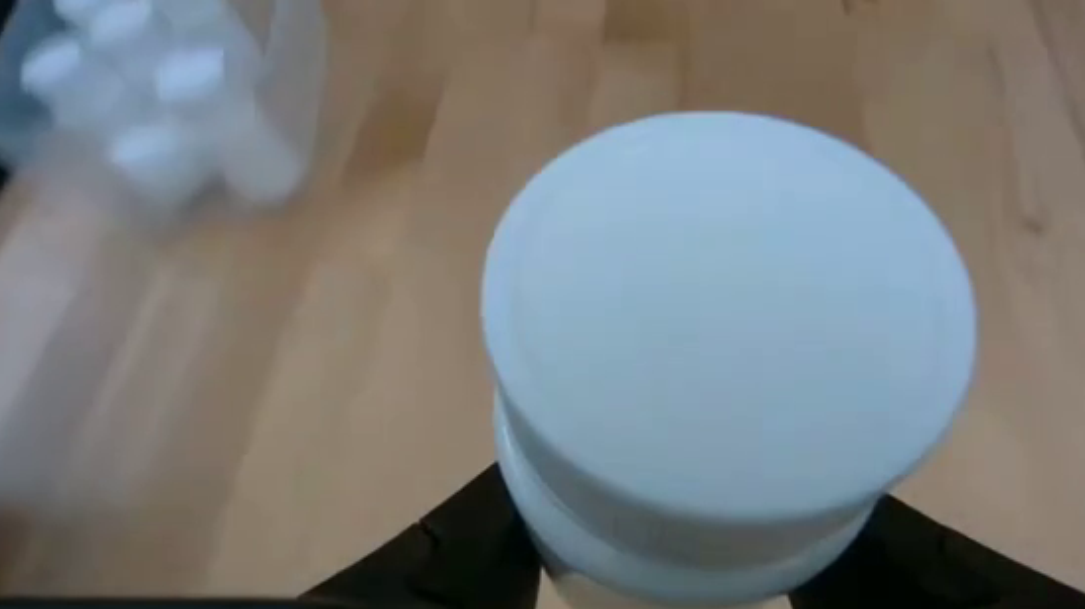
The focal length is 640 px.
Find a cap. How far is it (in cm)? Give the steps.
Pixel: (728, 313)
Edge pixels: (526, 187), (898, 479)
Span in pixels = √((898 − 526)² + (479 − 187)²) = 473 px
True span ≈ 3.9 cm
Depth = focal length × true span / span in pixels = 640 × 3.9 / 473 = 5.3 cm
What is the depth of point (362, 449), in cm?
26.4
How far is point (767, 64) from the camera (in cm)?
35.0
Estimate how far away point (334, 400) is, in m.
0.280
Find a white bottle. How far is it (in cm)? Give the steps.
Pixel: (263, 165)
Edge pixels: (208, 143), (258, 104)
Span in pixels = √((258 − 208)² + (143 − 104)²) = 63 px
True span ≈ 3.2 cm
Depth = focal length × true span / span in pixels = 640 × 3.2 / 63 = 32.5 cm
